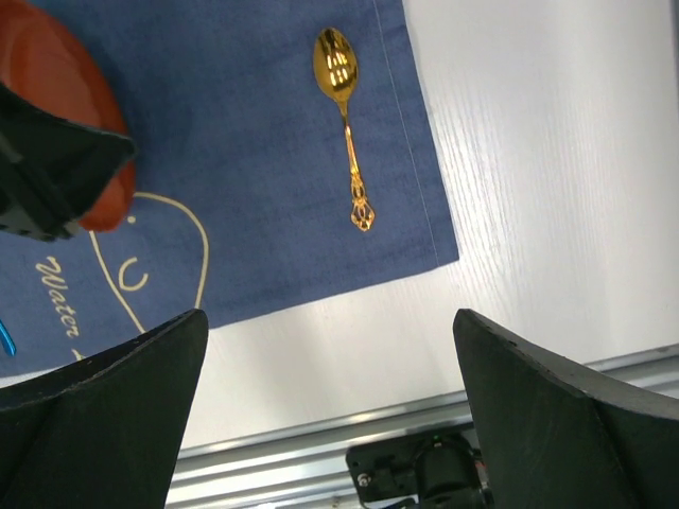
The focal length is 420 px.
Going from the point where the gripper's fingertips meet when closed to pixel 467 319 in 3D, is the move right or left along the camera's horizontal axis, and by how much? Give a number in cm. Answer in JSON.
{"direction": "right", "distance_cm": 4.6}

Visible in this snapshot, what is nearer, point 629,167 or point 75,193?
point 75,193

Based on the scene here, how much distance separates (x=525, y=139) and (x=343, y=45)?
0.549 ft

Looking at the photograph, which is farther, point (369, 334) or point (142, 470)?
point (369, 334)

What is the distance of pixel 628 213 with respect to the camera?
355 millimetres

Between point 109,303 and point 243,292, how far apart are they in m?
0.14

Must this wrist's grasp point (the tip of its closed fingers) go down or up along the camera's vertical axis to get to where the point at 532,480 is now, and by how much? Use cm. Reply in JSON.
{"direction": "down", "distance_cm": 2.9}

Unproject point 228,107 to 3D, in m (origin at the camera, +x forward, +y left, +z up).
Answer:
(0.353, 0.094, 0.128)

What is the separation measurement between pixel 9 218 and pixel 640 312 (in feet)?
1.61

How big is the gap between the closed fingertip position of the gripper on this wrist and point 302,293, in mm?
249

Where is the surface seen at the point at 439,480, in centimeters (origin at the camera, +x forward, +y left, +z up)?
(37.5, -9.1, -20.2)

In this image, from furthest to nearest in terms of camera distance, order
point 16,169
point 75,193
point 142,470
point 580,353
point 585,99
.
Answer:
point 580,353
point 585,99
point 75,193
point 16,169
point 142,470

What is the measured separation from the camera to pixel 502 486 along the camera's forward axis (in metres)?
0.11

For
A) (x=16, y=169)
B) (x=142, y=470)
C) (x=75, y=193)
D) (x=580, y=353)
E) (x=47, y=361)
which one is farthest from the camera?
(x=47, y=361)

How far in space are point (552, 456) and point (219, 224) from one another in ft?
1.13

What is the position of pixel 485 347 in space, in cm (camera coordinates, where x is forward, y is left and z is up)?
(11.9, -4.2, -2.6)

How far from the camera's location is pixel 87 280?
41.1 cm

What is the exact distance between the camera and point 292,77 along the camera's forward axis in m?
0.34

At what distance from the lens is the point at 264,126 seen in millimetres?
355

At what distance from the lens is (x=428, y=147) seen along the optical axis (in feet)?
1.14

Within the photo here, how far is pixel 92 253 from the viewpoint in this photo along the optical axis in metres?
0.40

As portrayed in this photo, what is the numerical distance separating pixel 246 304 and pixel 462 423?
0.822 ft

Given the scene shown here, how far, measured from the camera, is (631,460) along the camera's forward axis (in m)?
0.06

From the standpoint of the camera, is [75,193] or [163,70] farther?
[163,70]

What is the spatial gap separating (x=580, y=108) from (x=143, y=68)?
0.36 metres

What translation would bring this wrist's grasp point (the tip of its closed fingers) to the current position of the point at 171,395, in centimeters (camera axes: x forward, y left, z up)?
(-3.3, 4.3, -1.8)

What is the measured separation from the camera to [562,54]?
12.72 inches
